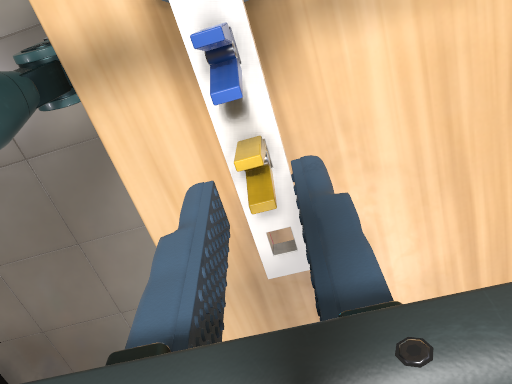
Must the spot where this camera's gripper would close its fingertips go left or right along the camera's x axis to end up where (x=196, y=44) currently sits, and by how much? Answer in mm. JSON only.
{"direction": "left", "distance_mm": 19}

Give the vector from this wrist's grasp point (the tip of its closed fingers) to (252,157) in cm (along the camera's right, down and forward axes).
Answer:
(-0.2, -1.3, -0.3)

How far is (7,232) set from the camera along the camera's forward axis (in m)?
1.463

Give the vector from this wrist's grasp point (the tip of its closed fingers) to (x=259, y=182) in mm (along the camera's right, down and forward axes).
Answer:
(0, -4, 14)

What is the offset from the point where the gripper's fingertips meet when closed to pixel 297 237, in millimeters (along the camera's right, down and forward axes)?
(18, 20, 43)

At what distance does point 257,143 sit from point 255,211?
2.5 centimetres

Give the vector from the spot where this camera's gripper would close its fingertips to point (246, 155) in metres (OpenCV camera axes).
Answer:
(-0.004, -0.014, 0.000)

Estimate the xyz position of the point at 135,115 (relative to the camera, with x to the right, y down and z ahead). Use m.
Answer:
(-0.105, -0.067, 0.376)

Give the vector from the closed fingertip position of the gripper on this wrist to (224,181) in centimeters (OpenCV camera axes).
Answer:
(-3.1, -1.1, 25.5)

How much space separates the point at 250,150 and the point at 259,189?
1.6cm

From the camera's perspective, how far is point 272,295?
475mm

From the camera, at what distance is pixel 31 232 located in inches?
57.60

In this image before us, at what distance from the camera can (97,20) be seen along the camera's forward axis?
339 millimetres

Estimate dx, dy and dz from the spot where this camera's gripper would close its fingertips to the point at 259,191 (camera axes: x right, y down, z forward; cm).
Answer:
(0.0, -0.1, 1.0)

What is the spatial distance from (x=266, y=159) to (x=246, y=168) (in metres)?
0.020

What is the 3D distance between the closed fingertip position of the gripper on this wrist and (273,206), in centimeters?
1.0

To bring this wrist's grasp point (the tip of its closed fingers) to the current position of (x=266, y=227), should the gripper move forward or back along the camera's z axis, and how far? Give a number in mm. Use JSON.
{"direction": "forward", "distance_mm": 40}

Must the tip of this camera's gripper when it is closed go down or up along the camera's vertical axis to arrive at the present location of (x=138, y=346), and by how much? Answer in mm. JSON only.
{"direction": "down", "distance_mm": 29}

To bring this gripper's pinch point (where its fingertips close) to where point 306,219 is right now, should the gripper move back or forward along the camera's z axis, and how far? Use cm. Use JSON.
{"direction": "back", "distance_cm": 4.0}

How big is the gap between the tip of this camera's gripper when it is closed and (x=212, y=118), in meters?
0.037
